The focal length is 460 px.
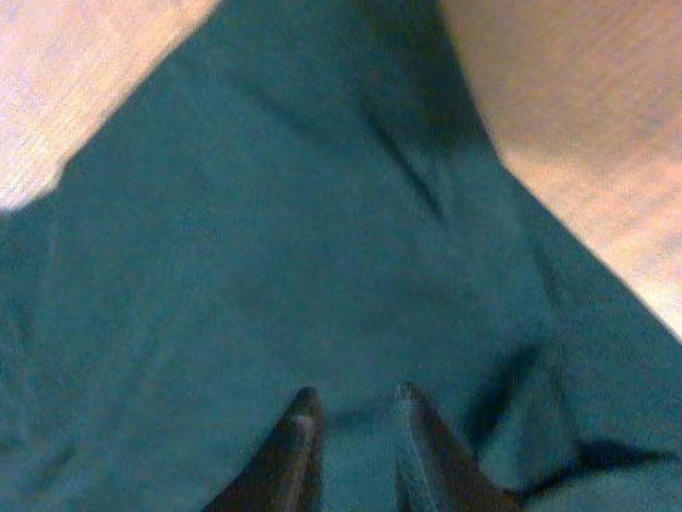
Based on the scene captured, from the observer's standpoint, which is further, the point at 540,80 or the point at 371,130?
the point at 371,130

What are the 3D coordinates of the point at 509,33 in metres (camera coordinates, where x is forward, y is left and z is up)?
(0.201, -0.075, 0.099)

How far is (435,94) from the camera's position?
8.52 inches

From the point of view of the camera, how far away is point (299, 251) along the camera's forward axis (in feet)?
0.827

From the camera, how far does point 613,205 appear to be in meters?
0.191

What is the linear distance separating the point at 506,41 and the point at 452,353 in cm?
14.6

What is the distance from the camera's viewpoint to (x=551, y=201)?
0.658ft

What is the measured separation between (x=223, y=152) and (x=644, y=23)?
21.1 cm

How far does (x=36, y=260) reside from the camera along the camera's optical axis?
1.106 ft

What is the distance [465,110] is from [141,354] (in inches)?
9.77

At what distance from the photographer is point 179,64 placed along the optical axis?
27.3 cm

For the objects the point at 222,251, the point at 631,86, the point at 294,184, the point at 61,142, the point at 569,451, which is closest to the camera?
the point at 631,86

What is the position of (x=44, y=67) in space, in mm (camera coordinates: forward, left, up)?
(316, 201, 128)

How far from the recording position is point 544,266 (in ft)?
0.670

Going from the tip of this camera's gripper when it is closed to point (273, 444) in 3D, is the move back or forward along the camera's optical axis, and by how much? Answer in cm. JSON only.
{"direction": "back", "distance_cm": 2.4}

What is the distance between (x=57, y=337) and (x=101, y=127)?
154 millimetres

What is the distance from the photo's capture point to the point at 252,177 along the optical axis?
0.261 meters

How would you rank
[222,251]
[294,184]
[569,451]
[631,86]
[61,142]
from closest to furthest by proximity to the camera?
[631,86], [569,451], [294,184], [222,251], [61,142]

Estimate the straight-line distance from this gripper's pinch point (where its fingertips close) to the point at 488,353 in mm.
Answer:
141

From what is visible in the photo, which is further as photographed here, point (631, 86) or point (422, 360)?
point (422, 360)

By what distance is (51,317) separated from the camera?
0.336 metres

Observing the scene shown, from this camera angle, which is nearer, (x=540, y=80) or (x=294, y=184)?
(x=540, y=80)

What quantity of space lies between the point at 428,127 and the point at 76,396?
0.302 m

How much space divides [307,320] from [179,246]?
9.6 cm

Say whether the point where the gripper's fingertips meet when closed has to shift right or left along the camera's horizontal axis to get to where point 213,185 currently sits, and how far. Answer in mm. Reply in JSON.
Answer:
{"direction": "left", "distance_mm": 77}

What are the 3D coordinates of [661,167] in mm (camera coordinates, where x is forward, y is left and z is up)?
(183, -131, 36)

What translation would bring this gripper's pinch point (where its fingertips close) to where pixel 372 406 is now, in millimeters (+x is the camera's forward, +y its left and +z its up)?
(149, -14, -45)
